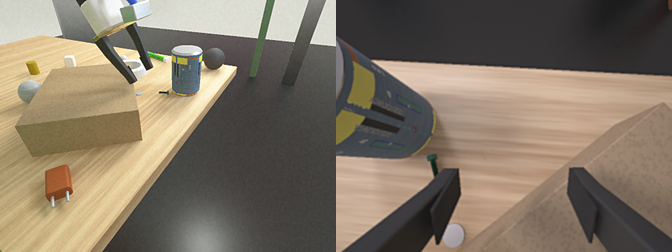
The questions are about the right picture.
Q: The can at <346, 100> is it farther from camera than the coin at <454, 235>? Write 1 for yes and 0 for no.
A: 0
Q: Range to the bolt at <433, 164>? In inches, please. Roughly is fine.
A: Approximately 7in.
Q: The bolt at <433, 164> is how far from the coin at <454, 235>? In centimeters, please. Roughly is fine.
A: Approximately 7cm.
